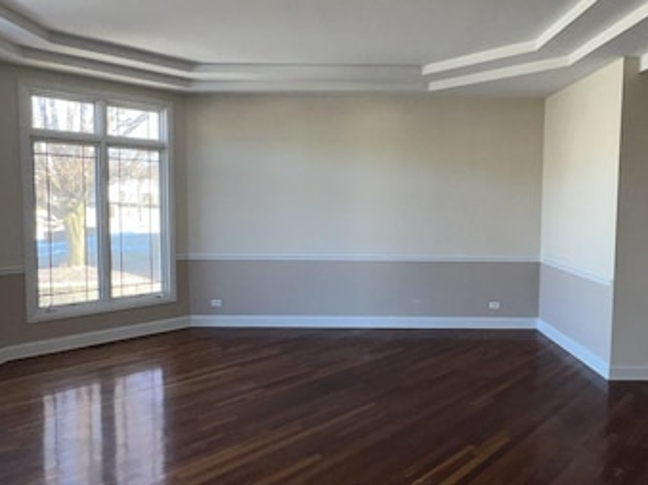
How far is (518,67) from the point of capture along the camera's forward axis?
470cm

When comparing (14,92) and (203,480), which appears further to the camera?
(14,92)

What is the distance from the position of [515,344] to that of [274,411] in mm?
2878

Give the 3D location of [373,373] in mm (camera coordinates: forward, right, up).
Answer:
(4645, 461, -1161)

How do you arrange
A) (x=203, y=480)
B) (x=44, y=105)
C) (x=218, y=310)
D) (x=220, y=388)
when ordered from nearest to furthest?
(x=203, y=480)
(x=220, y=388)
(x=44, y=105)
(x=218, y=310)

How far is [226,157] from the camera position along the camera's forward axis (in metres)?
6.26

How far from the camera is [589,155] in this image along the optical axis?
4742 mm

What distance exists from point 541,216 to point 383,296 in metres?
2.09

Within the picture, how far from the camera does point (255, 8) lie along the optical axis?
382cm

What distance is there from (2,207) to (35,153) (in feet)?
2.00

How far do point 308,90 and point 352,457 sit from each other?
157 inches

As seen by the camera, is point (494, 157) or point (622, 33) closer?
point (622, 33)

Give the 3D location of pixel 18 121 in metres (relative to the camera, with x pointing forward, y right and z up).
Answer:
(5.14, -2.85, 1.15)

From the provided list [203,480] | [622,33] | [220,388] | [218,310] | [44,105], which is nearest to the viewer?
[203,480]

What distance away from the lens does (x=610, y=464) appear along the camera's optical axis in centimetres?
295

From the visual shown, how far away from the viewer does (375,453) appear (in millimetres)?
3175

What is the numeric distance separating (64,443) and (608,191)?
14.8 feet

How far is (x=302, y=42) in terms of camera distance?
183 inches

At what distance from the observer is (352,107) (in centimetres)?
612

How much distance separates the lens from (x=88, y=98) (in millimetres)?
5576

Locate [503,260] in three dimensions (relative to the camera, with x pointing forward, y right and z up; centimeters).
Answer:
(606, 215, -21)

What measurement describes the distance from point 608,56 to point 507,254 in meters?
2.57
